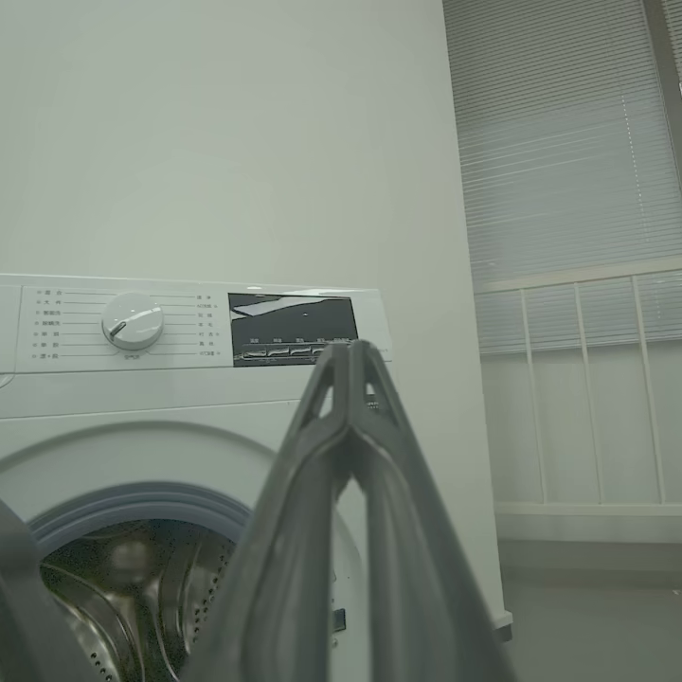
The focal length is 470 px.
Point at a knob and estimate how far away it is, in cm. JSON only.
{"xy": [132, 318], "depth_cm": 45.4}
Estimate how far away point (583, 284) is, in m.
1.689
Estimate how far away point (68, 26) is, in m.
0.942
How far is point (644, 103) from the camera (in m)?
1.673
